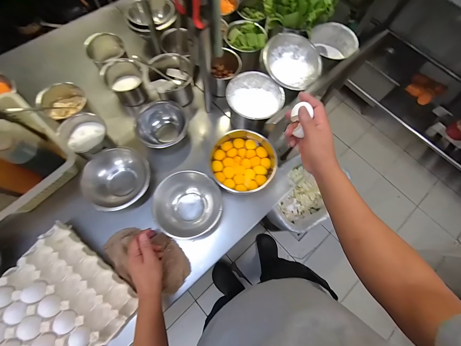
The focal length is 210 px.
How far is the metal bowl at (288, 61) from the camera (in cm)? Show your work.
Edge pixels: (262, 61), (322, 61)
Physical size ~ 18.0 cm
Size in pixels = 322 - 262 = 60 px
Depth = focal length * physical size / size in pixels = 210 * 18.0 / 60 = 63.0 cm
